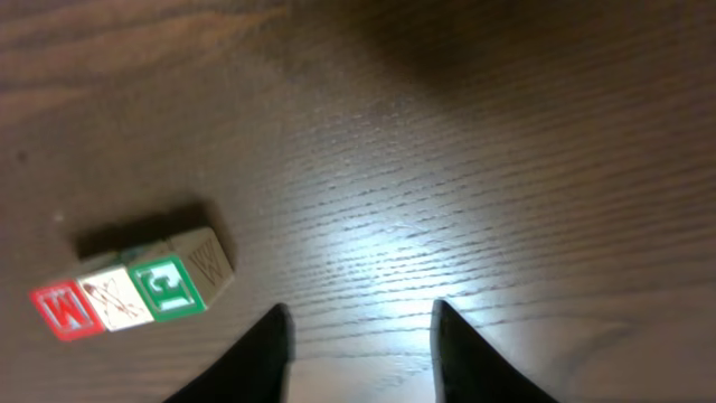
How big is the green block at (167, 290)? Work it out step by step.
True size ≈ 2.9 cm
Endpoints: (151, 261), (181, 316)
Apparent size = √((181 - 151)² + (316 - 261)²) = 63 px
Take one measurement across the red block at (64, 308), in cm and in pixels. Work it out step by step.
True size ≈ 3.0 cm
Endpoints: (50, 286), (83, 336)
Apparent size = √((83 - 50)² + (336 - 286)²) = 60 px
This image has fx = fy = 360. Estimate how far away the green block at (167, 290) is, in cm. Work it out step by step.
Distance = focal length × true size / apparent size = 360 × 2.9 / 63 = 16.6 cm
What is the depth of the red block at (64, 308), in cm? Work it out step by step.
Distance = focal length × true size / apparent size = 360 × 3.0 / 60 = 18.0 cm
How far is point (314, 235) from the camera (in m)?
0.177
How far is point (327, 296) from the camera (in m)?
0.188
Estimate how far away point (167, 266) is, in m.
0.160
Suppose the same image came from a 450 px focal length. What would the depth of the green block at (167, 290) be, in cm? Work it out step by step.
Distance = focal length × true size / apparent size = 450 × 2.9 / 63 = 20.7 cm
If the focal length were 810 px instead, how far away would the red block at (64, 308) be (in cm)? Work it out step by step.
Distance = focal length × true size / apparent size = 810 × 3.0 / 60 = 40.5 cm
